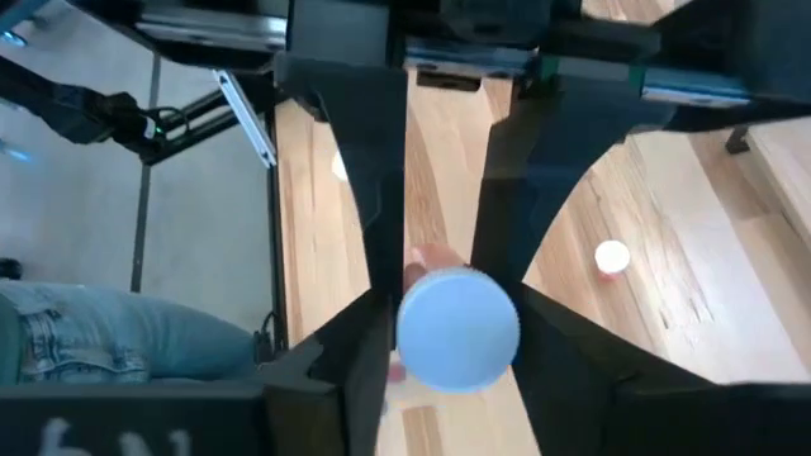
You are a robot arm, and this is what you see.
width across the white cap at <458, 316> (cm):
3
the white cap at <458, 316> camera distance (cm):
9
